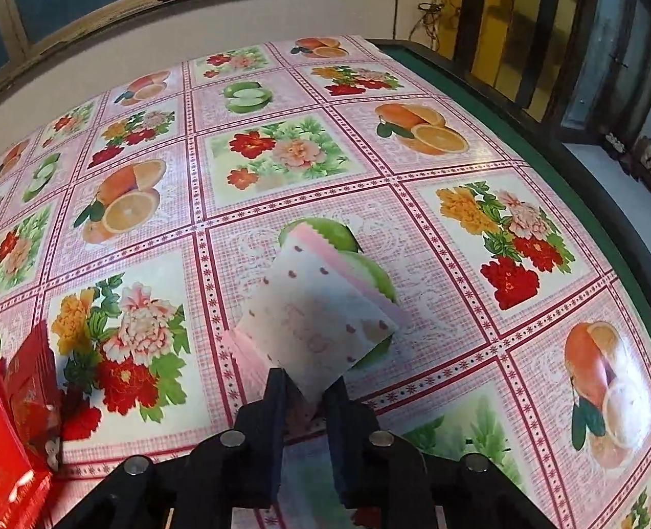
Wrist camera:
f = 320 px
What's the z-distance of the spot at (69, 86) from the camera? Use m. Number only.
0.687
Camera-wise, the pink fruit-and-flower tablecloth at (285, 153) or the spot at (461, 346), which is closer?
spot at (461, 346)
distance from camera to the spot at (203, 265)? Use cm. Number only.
16.0
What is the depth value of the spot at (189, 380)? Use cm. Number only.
12.2
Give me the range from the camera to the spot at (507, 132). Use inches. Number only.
10.5
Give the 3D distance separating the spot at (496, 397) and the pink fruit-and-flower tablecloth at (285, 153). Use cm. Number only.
20.3
